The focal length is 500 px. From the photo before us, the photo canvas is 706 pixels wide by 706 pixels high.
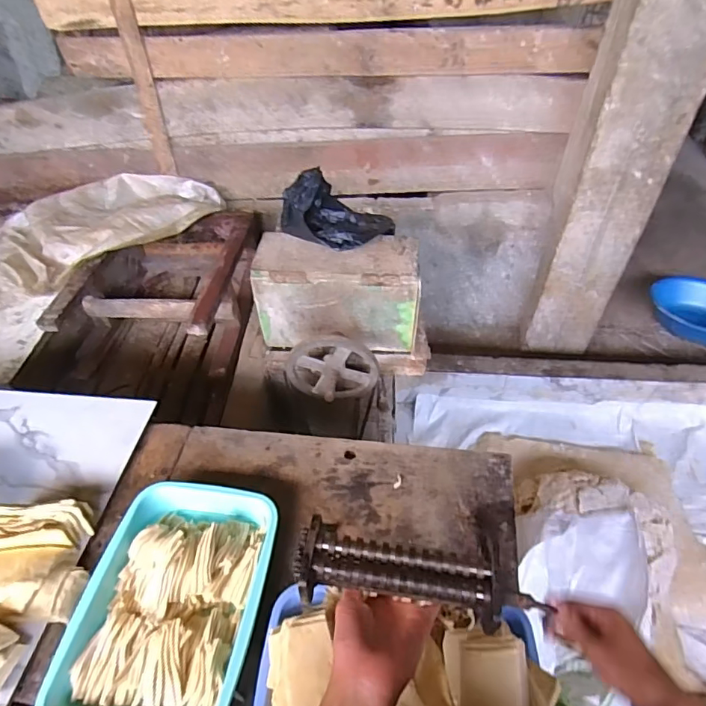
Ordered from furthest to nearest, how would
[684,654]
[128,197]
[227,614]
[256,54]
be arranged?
[128,197]
[256,54]
[684,654]
[227,614]

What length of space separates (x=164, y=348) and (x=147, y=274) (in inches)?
13.98

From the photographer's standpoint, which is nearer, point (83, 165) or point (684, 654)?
point (684, 654)

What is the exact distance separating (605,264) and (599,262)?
0.026 meters

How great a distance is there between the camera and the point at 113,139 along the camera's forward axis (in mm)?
1679

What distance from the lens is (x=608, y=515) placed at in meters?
1.341

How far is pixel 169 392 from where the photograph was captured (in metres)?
1.416

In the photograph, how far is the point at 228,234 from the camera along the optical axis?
59.09 inches

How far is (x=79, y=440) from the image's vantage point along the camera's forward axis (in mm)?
841

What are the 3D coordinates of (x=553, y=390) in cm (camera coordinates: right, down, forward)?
(69.9, 13.1, 174.3)

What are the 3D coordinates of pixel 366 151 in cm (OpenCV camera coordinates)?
(4.6, -67.5, 167.7)

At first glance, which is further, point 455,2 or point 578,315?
point 578,315

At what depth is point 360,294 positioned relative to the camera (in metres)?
1.048

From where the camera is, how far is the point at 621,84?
1.282m

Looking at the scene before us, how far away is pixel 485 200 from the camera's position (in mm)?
1756

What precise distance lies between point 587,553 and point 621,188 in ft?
3.395

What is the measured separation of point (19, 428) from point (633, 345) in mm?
2168

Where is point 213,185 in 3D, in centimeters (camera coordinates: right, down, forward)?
(-48.4, -58.2, 173.7)

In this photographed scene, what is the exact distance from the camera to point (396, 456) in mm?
794

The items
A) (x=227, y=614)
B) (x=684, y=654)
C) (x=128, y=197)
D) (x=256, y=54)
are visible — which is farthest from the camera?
(x=128, y=197)

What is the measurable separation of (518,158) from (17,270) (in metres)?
1.607

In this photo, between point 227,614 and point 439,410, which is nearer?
point 227,614

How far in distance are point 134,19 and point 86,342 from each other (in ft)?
3.009
